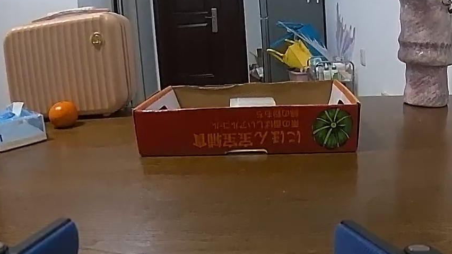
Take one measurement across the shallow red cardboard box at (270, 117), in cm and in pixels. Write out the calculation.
Physical size ~ 32.3 cm
Edges: (133, 120), (360, 116)
Apparent size = sqrt((360 - 133)**2 + (120 - 116)**2) = 227 px
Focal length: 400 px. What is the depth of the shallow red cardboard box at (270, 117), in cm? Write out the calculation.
Distance from the camera = focal length * physical size / apparent size = 400 * 32.3 / 227 = 56.9 cm
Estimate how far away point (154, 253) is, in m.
0.327
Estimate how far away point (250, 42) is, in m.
4.993
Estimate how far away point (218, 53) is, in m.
5.079
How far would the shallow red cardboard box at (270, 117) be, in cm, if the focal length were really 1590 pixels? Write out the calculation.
Distance from the camera = focal length * physical size / apparent size = 1590 * 32.3 / 227 = 226.2 cm
